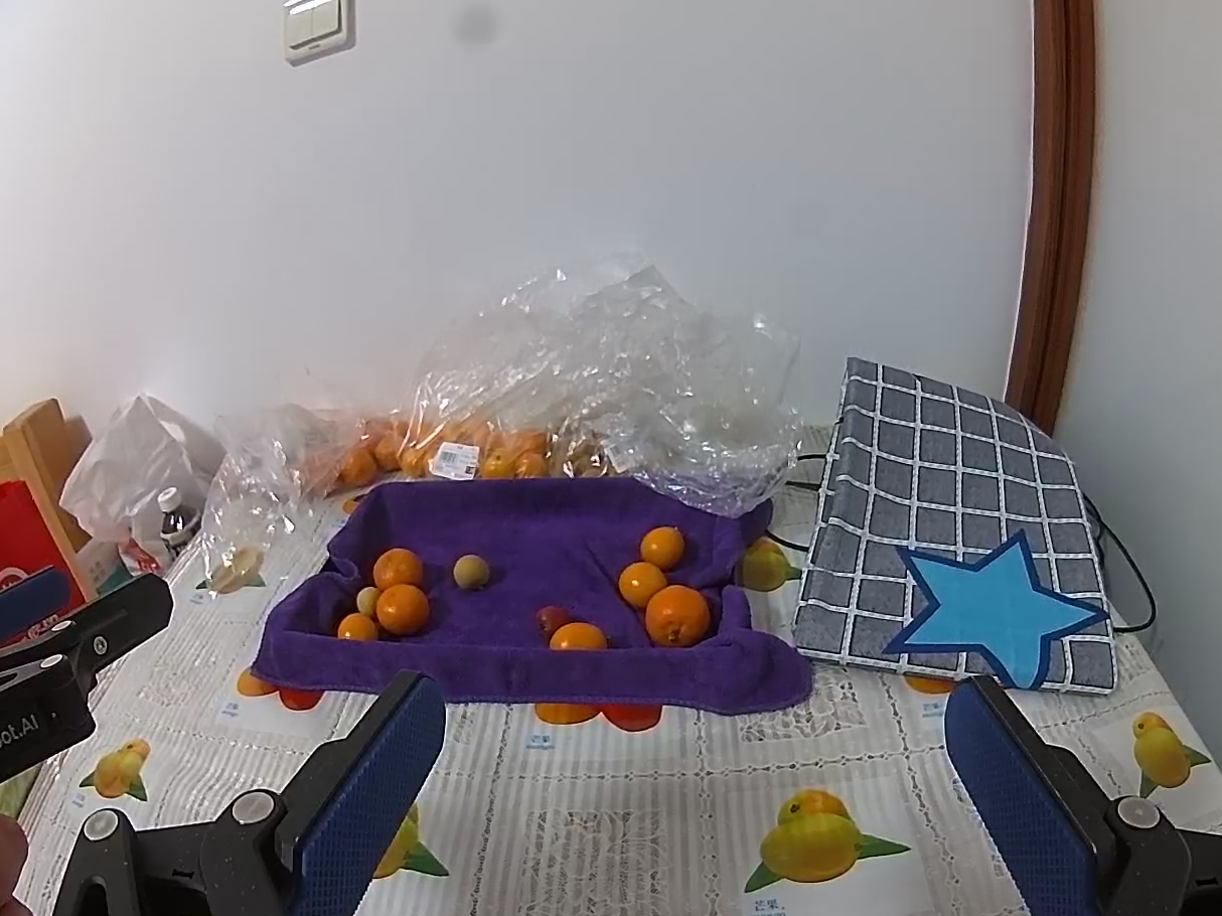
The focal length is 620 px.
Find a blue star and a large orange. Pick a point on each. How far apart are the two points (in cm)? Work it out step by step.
Blue star: pixel (994, 606), depth ~ 40.6 cm
Large orange: pixel (674, 619), depth ~ 39.5 cm
Offset in the image plane ~ 22.8 cm
Depth offset = 40.6 - 39.5 = 1.1 cm
Total distance = sqrt(offset in the image plane**2 + depth offset**2) = sqrt(22.8**2 + 1.1**2) = 22.8 cm
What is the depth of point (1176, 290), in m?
0.416
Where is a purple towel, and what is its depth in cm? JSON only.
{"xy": [558, 542], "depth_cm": 51.4}
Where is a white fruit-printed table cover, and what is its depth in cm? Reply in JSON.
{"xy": [585, 897], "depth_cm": 26.5}
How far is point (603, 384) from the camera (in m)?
0.591
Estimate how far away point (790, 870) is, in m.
0.278
